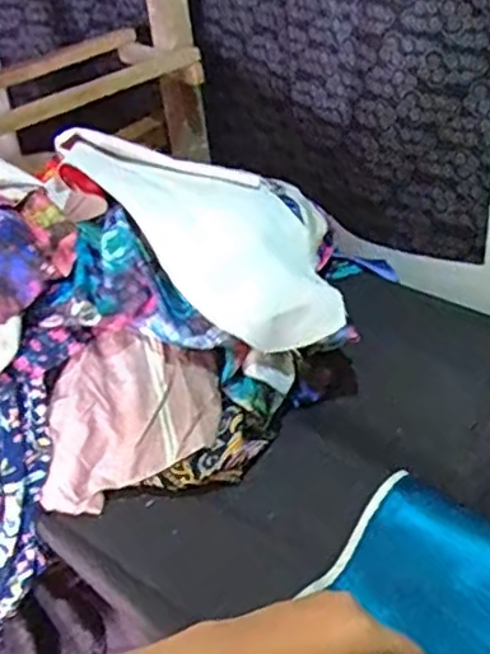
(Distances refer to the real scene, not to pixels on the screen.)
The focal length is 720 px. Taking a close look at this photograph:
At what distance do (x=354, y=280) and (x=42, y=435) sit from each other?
0.406 m

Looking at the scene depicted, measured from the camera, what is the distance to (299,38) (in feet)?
3.246

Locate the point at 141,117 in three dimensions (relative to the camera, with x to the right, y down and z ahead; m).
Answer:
(-0.184, -0.374, 1.273)

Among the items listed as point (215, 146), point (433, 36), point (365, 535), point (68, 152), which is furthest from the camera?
point (215, 146)

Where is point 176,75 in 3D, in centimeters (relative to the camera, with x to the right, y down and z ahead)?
(-10.7, -39.2, 110.9)

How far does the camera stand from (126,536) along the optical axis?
2.046 ft

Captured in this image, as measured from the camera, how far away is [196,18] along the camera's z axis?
3.743 ft

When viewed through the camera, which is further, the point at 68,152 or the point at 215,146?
the point at 215,146

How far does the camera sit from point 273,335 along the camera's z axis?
25.87 inches

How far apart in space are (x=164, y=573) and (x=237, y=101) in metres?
0.842

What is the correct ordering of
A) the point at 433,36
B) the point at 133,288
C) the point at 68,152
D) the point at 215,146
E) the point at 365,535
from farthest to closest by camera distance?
the point at 215,146 > the point at 433,36 > the point at 68,152 > the point at 133,288 > the point at 365,535

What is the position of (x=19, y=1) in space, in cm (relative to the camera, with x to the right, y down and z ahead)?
(-42.6, -61.5, 134.6)

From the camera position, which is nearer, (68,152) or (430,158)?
(68,152)

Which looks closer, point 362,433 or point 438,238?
point 362,433

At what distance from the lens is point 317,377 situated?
0.751m

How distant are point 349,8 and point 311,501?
0.614 meters

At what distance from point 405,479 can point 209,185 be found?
372 mm

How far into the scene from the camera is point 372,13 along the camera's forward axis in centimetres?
86.5

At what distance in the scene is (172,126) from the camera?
3.855 feet

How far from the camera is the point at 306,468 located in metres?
0.637

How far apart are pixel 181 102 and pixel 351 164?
324 millimetres

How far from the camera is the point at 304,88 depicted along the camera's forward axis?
1.034 meters

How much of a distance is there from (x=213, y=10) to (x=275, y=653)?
3.327ft
